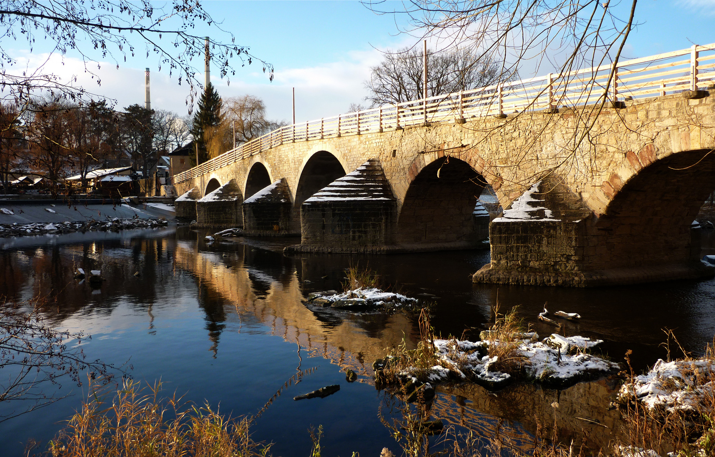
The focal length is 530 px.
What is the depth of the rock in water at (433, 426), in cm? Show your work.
Edges: (419, 430), (443, 425)
Actual span ≈ 22.0 cm
Apparent span = sqrt((443 - 419)^2 + (430 - 425)^2) = 25 px
Distance = focal length * actual span / apparent span = 530 * 22.0 / 25 = 466.4 cm
